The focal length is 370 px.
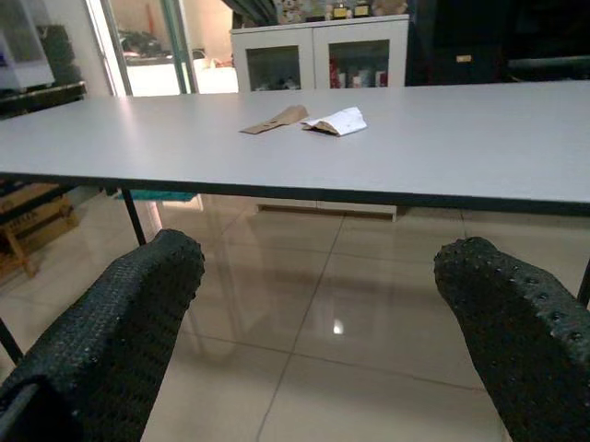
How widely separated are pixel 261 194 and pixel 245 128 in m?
0.278

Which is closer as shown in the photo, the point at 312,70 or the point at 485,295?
the point at 485,295

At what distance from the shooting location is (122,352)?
0.064 m

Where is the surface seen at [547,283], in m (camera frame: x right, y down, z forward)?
(0.049, 0.013, 0.069)

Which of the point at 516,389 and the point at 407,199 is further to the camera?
the point at 407,199

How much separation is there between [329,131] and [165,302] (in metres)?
0.597

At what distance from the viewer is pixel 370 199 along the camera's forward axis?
43.5 cm

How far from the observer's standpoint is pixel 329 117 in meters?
0.666

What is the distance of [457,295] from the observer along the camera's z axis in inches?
3.80

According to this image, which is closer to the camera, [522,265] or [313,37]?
[522,265]

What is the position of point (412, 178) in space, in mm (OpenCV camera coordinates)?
(147, -48, 451)

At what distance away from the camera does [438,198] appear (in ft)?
1.345

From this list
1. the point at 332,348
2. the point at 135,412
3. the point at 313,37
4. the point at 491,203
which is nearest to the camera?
the point at 135,412

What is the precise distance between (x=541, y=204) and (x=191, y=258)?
40.1 cm

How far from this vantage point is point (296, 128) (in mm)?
688

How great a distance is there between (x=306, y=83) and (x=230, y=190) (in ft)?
3.493

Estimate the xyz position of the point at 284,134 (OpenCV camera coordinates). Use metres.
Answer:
(-0.014, -0.147, 0.660)

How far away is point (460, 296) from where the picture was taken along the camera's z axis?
9.5cm

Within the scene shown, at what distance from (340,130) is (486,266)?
22.40 inches

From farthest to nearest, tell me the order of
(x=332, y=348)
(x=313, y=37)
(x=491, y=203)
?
1. (x=313, y=37)
2. (x=332, y=348)
3. (x=491, y=203)

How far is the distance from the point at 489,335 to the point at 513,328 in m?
0.010

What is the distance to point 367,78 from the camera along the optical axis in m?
1.397

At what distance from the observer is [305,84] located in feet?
4.699
